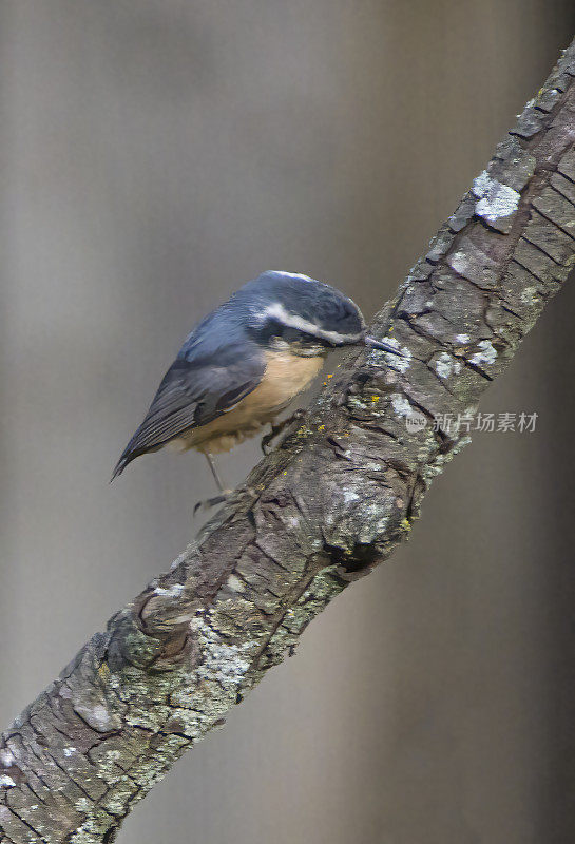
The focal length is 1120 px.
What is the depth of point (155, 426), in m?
0.358
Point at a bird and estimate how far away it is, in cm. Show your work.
Pixel: (247, 365)
Endpoints: (112, 475), (340, 291)
Apparent size = √((340 − 112)² + (475 − 291)²) = 293 px
Physical size ≈ 9.2 cm
Distance from the camera = focal length × physical size / apparent size = 1120 × 9.2 / 293 = 35.2 cm
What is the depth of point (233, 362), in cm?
35.1
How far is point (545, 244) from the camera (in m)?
0.322
